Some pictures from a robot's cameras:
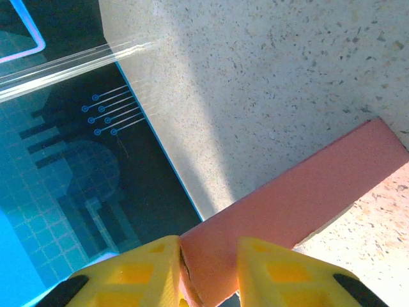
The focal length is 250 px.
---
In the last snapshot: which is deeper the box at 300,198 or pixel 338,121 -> Pixel 338,121.
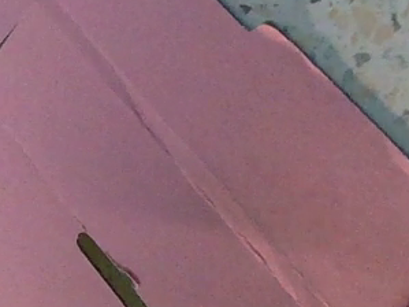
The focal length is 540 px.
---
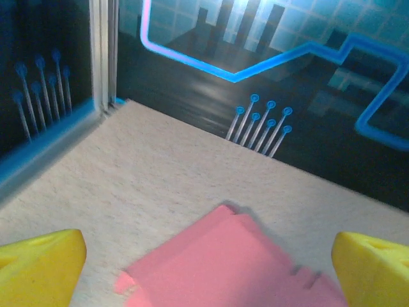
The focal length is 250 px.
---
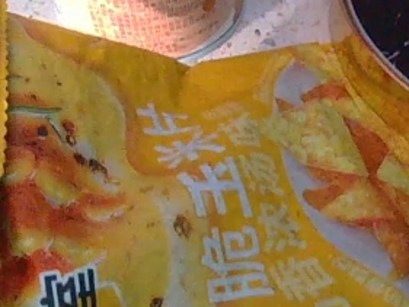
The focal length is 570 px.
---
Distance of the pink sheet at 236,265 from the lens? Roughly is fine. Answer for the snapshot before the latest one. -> Around 15 in.
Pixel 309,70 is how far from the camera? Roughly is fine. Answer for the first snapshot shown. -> Around 6 in.
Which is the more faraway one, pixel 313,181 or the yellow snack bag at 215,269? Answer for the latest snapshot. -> Pixel 313,181.
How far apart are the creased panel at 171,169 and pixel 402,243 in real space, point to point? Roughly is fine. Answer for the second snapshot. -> Around 2 in.
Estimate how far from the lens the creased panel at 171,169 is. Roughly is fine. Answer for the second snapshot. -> Around 4 in.
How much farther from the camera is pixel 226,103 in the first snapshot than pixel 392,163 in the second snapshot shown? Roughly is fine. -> 7 in.
